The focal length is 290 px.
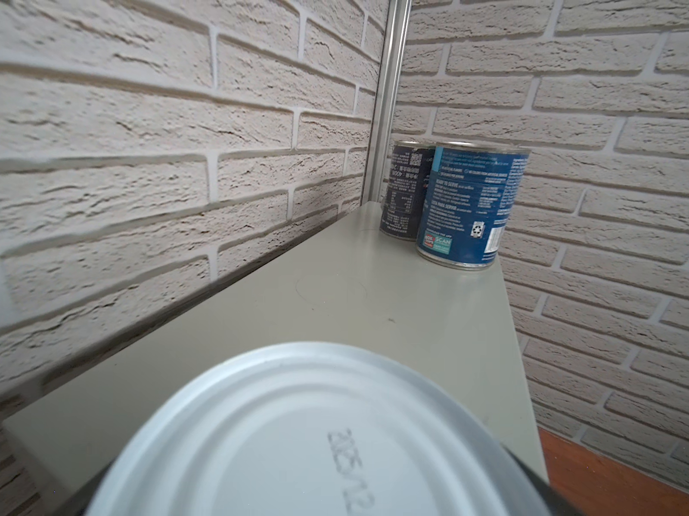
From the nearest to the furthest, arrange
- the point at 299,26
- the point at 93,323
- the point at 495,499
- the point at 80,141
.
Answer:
1. the point at 495,499
2. the point at 80,141
3. the point at 93,323
4. the point at 299,26

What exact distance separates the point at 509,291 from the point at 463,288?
15.58 inches

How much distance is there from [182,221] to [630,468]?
86.7cm

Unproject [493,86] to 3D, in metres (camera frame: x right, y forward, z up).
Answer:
(0.247, 0.534, 0.271)

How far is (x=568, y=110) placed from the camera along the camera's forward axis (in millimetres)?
501

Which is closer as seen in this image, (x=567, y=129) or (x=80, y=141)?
(x=80, y=141)

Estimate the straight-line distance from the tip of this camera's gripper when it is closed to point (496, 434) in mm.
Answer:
100

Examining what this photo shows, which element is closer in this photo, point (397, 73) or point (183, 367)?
point (183, 367)

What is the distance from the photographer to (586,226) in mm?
533

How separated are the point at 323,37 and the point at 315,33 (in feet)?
0.06

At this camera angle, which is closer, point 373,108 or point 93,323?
point 93,323

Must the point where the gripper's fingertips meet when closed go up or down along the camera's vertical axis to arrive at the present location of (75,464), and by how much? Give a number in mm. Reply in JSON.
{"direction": "down", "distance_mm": 19}

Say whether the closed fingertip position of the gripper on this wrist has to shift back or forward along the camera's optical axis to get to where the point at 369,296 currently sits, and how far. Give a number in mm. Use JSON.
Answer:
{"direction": "forward", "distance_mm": 154}

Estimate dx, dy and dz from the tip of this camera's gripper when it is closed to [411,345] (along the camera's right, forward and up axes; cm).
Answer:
(5.4, 10.2, 0.0)

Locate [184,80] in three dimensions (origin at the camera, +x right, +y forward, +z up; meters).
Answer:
(-0.133, 0.231, 0.137)

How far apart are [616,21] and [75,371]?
2.432 feet

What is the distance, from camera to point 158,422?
71 mm

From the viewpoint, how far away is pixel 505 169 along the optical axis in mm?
286

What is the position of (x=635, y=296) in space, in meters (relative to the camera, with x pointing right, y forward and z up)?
(0.476, 0.535, -0.061)

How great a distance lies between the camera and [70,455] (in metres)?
0.10

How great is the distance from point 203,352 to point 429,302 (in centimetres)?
17.6

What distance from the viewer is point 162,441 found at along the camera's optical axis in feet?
0.22

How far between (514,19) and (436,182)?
1.218 ft

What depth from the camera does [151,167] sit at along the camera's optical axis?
0.22 metres

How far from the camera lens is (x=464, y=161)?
0.29 metres

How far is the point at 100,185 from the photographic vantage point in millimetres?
192

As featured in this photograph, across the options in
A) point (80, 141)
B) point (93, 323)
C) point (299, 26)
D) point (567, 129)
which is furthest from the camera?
point (567, 129)
